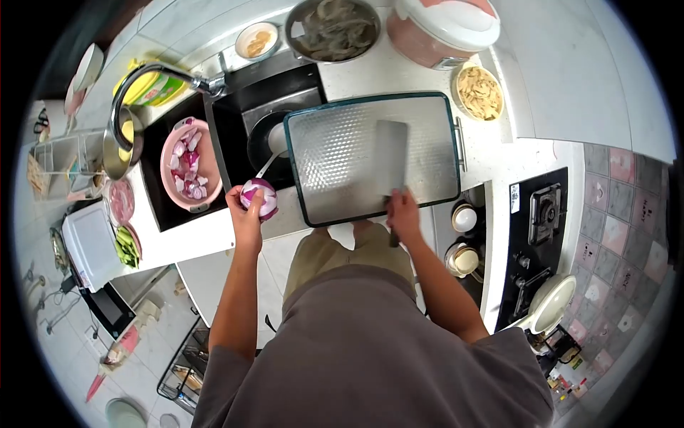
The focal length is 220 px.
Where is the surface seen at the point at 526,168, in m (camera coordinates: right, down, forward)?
(0.611, -0.158, 0.559)

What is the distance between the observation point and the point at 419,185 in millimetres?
525

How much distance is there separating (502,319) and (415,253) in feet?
3.902

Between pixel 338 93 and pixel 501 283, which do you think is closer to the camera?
pixel 338 93

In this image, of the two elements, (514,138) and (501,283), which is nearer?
(514,138)

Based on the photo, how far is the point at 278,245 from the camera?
1399 mm

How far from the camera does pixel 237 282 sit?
34.5 centimetres

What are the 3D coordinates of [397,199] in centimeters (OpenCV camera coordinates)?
(10.8, -3.3, 47.7)

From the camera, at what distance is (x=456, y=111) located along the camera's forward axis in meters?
0.502

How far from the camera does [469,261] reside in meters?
1.194

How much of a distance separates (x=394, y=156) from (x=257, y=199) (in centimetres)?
31.1

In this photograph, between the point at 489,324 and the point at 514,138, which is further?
the point at 489,324

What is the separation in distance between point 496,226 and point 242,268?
0.730 meters

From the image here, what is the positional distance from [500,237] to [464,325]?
448mm

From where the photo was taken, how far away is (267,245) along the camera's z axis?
139.5cm

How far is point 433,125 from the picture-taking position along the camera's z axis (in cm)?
49.1

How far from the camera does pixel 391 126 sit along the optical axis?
0.465 metres

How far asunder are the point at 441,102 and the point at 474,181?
9.47 inches

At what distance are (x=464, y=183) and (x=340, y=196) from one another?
1.154ft

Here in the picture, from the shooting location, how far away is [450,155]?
0.515 m

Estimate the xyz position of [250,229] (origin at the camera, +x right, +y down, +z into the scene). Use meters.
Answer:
(-0.182, 0.028, 0.375)
